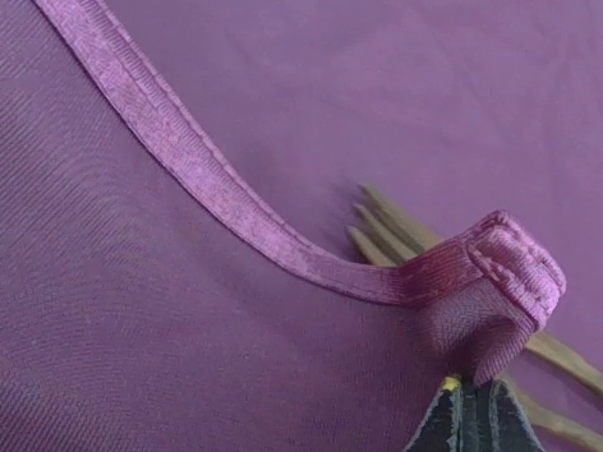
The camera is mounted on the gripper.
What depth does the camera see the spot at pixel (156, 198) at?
171 millimeters.

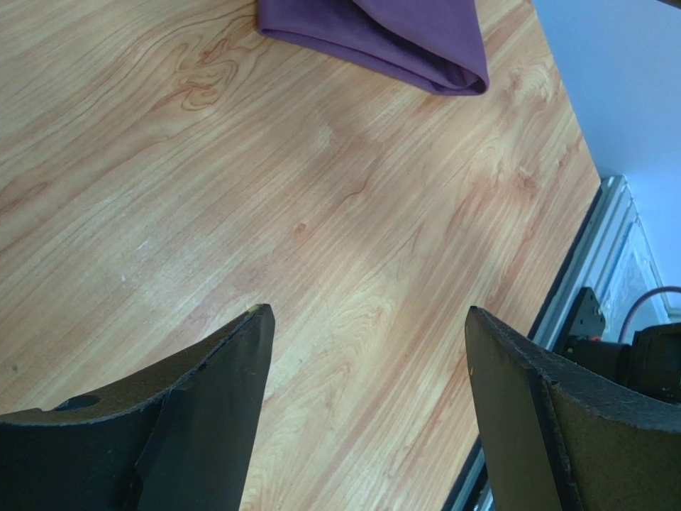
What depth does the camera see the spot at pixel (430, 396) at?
374 millimeters.

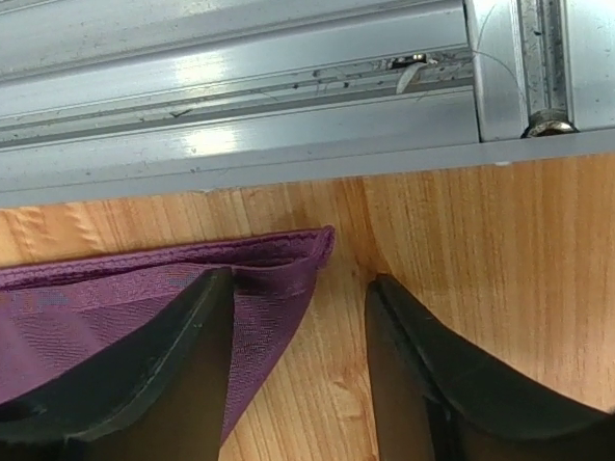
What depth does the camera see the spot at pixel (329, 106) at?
156 millimeters.

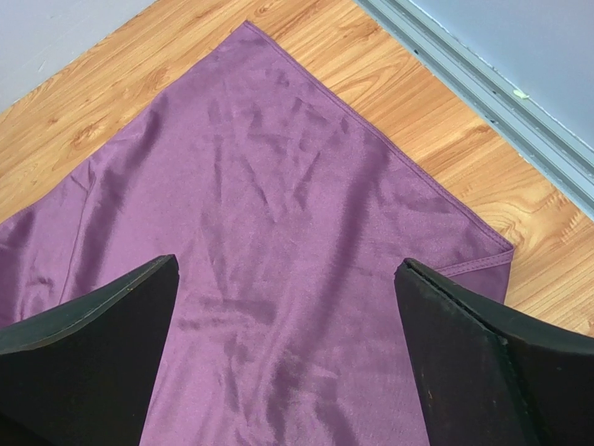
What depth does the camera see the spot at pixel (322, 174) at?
374 millimeters.

